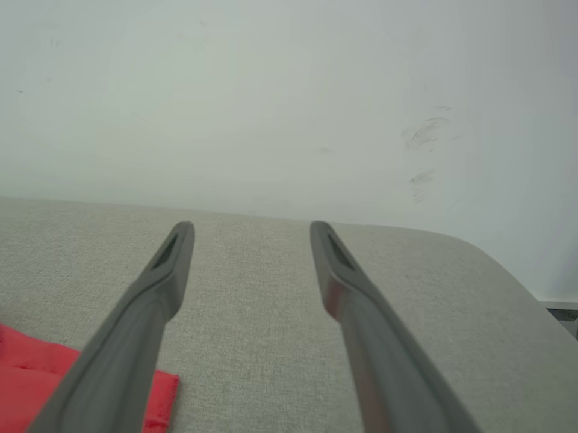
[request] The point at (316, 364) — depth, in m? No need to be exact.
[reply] 0.24
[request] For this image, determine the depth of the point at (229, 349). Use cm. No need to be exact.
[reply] 24
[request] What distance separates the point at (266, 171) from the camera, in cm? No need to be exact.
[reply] 63
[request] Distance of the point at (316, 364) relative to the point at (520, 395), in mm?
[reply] 164
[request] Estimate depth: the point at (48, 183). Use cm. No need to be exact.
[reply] 62
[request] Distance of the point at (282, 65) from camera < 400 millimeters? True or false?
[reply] false
